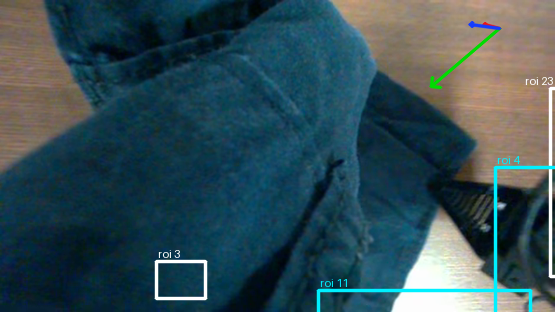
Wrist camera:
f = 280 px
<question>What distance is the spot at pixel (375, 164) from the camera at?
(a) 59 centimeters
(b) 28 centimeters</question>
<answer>(b) 28 centimeters</answer>
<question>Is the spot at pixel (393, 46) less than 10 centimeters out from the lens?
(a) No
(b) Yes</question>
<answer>(a) No</answer>
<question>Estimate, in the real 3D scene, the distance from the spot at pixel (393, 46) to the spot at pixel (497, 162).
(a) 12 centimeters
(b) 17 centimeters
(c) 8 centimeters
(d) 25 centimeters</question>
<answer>(b) 17 centimeters</answer>
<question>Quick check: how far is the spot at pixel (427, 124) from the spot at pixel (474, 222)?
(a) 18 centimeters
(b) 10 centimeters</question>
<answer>(b) 10 centimeters</answer>
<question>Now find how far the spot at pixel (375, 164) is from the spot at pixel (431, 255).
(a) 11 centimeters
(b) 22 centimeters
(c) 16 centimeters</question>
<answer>(a) 11 centimeters</answer>
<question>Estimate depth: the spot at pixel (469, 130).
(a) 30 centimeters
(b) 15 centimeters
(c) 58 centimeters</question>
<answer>(a) 30 centimeters</answer>
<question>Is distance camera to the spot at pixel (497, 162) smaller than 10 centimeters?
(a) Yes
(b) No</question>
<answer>(b) No</answer>
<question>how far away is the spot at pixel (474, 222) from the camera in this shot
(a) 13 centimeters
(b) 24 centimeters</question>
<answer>(b) 24 centimeters</answer>
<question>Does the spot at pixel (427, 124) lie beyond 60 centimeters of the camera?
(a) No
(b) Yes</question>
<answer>(a) No</answer>
